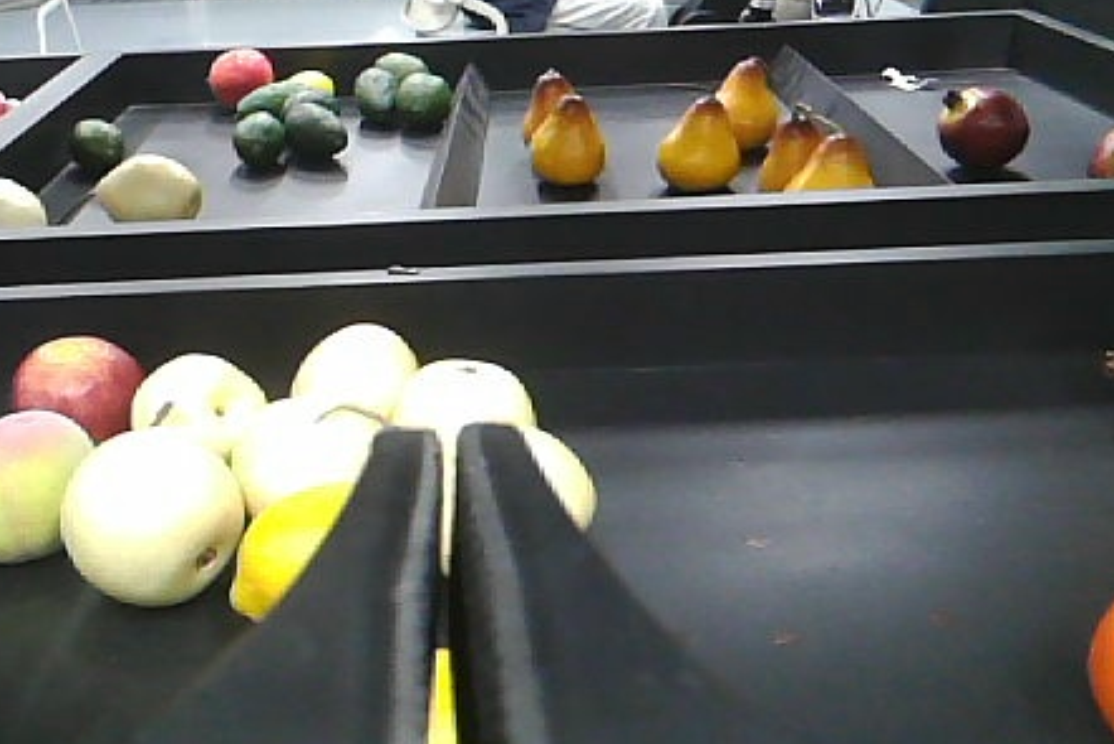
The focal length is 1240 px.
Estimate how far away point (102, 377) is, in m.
0.730
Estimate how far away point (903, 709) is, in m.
0.520
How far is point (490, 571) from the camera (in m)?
0.089
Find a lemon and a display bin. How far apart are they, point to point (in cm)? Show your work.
Lemon: pixel (288, 533), depth ≈ 56.8 cm
Display bin: pixel (883, 485), depth ≈ 68.4 cm
Gap across the image ≈ 31.1 cm
Depth gap = 68.4 − 56.8 = 11.6 cm
Straight-line distance = √(gap across the image² + depth gap²) = √(31.1² + 11.6²) = 33.2 cm
